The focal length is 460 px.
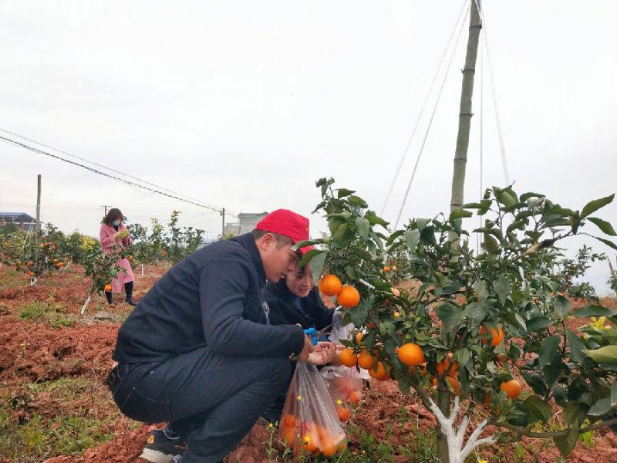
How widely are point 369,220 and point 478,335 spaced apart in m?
0.53

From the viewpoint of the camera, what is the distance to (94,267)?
6.84m

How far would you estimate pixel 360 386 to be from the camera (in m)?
2.44

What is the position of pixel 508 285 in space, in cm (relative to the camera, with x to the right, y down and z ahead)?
(60, 16, 137)

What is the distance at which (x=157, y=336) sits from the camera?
1909 mm

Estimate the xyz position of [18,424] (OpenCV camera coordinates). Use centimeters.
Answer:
(-172, 114, 271)

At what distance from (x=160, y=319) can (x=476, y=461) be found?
1.53 metres

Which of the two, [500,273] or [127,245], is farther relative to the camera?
[127,245]

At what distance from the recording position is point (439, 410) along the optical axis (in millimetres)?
1746

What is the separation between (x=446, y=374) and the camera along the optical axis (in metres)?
1.70

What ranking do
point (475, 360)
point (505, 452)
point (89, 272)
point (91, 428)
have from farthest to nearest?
point (89, 272)
point (91, 428)
point (505, 452)
point (475, 360)

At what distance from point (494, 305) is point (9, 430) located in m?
2.66

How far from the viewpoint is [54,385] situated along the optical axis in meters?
3.35

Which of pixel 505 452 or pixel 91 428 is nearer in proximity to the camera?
pixel 505 452

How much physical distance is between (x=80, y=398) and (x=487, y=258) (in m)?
2.88

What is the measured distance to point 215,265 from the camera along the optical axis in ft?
6.07

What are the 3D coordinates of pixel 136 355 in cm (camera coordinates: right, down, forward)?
(-72, 52, 190)

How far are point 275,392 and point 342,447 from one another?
39 cm

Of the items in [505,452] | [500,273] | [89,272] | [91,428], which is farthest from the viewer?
[89,272]

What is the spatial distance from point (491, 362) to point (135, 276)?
42.3ft

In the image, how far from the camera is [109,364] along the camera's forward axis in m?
3.79

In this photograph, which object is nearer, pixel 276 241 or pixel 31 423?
pixel 276 241

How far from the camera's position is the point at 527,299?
163 centimetres
